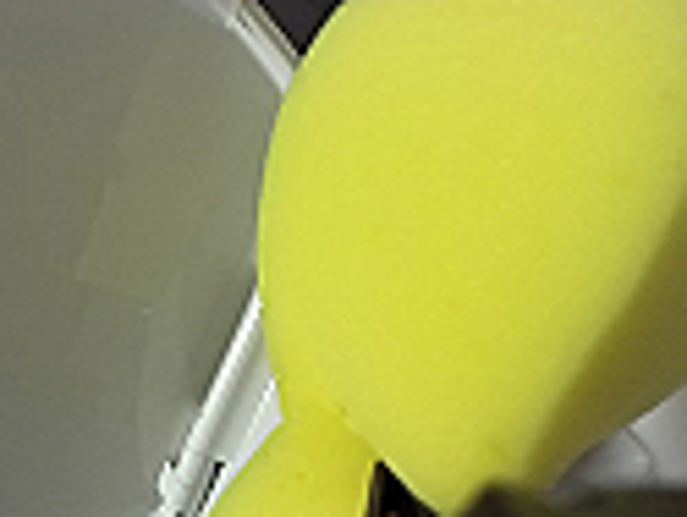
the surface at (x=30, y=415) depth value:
0.245 metres
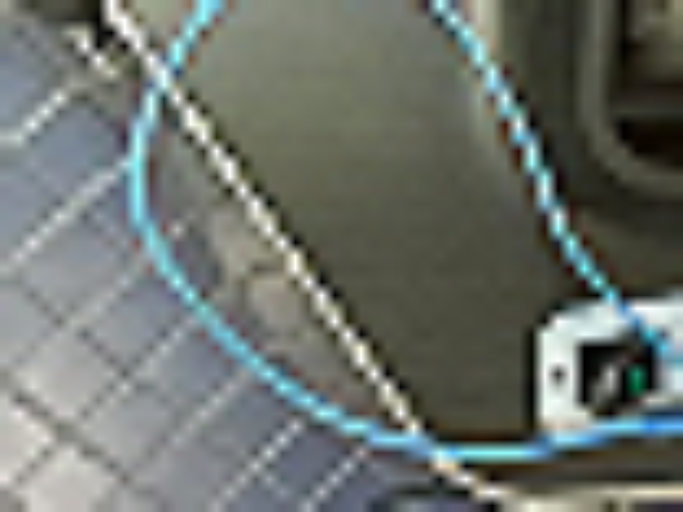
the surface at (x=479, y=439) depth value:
0.452 metres
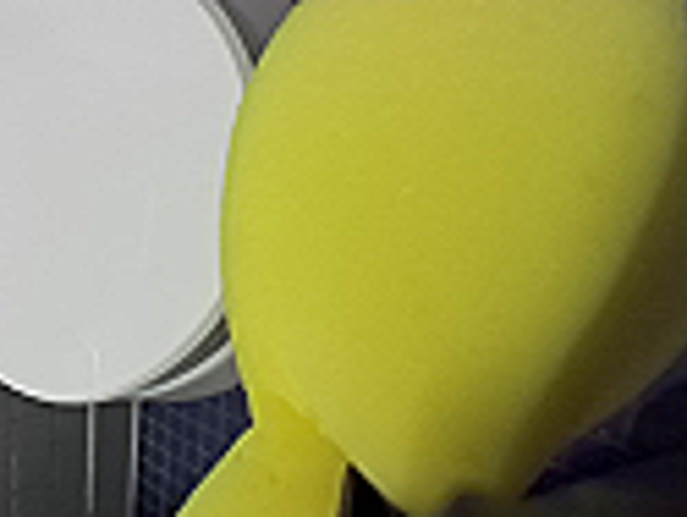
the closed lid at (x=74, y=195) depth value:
0.325 metres
